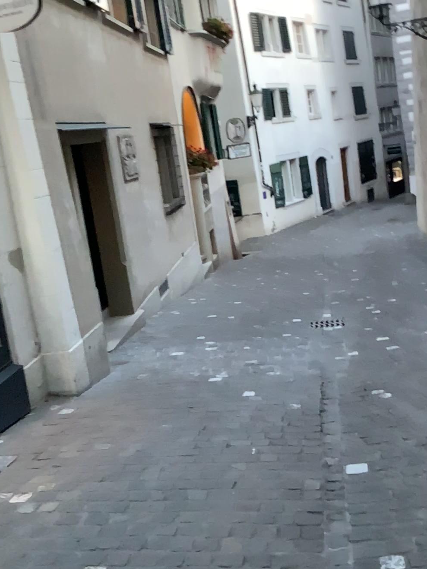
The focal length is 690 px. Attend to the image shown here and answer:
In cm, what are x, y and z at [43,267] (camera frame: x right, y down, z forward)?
(-123, -13, 503)

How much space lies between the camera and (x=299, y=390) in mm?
4619

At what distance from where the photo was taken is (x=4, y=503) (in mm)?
3309

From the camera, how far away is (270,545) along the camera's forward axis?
2706mm

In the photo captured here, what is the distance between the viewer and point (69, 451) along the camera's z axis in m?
3.89

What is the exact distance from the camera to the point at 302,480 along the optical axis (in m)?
3.23

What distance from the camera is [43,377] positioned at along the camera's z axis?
511cm

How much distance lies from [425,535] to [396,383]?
1.90 meters

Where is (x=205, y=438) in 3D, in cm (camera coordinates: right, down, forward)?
(-4, 85, 391)

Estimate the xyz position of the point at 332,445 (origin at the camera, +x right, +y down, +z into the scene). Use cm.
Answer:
(61, 82, 360)

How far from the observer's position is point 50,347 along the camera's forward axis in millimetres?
5089

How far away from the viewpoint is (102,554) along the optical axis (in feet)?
9.07

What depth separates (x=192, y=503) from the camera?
3.13m
